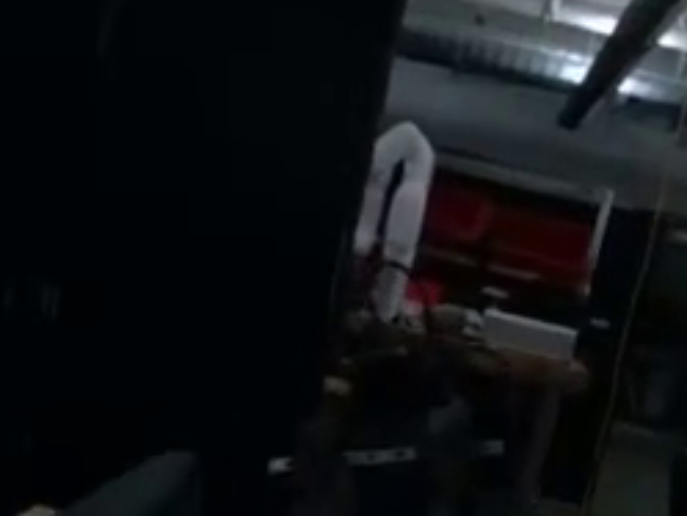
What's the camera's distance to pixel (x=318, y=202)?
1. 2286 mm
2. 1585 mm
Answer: 2
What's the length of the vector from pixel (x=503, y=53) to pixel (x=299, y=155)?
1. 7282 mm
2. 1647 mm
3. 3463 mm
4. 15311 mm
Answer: 3
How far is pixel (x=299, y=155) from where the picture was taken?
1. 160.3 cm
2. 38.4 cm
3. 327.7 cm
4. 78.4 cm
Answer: 1
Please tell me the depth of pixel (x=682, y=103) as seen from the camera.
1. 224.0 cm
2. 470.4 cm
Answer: 2
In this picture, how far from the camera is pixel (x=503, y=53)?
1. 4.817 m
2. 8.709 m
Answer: 1
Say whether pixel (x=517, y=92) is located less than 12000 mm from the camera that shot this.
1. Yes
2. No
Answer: 1
